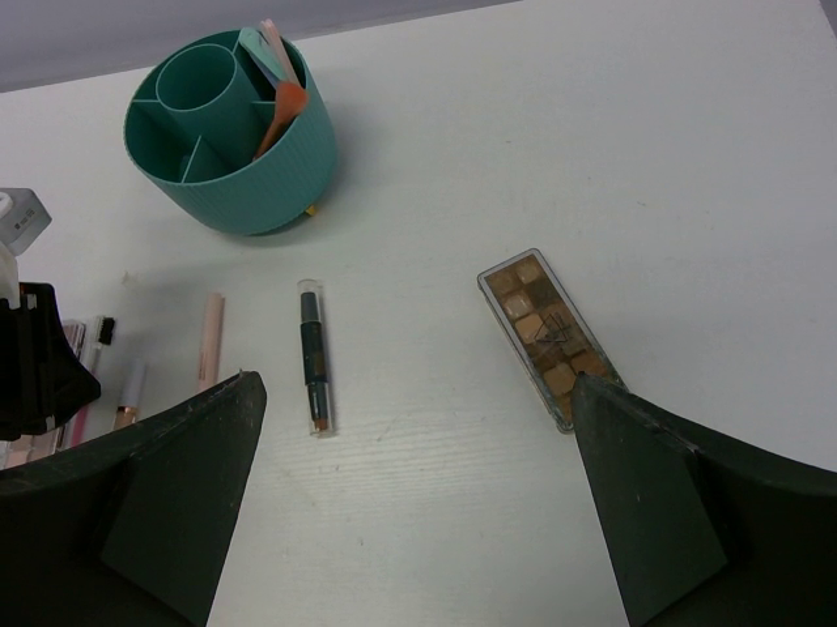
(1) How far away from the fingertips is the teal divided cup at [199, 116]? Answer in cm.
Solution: around 29.7 cm
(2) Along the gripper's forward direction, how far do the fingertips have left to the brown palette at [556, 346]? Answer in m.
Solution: around 0.136 m
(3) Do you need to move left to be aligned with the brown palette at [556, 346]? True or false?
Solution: false
